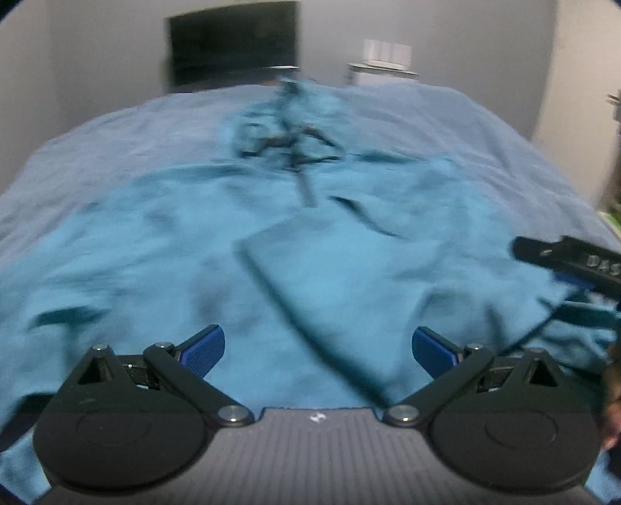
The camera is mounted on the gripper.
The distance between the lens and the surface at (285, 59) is 135 cm.
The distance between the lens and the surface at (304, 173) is 45 cm.
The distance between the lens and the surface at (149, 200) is 37 cm.
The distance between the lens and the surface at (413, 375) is 23 cm.
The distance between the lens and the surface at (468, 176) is 48 cm.
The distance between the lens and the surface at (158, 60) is 129 cm.
